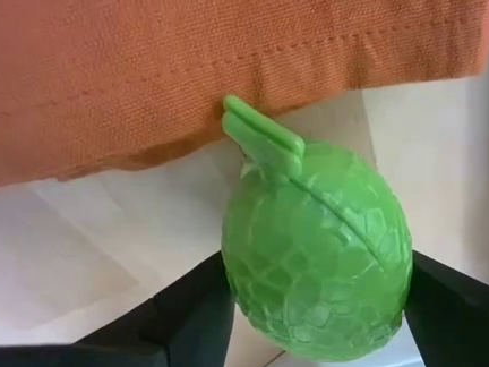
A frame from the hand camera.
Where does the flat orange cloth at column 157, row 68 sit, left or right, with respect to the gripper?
To line up with the flat orange cloth at column 157, row 68, the gripper must shift left.

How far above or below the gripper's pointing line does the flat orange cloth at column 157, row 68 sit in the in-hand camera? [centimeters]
For the arm to point straight at the flat orange cloth at column 157, row 68, its up/down shift in the gripper's own frame is 5.5 cm up.

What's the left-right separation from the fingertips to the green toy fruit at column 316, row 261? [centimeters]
I need to move sideways to line up with the green toy fruit at column 316, row 261, and the move is 0.6 cm left.

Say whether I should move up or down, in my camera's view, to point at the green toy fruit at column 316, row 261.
Judging by the wrist camera, the tool tip reaches alignment with the green toy fruit at column 316, row 261 by moving up.

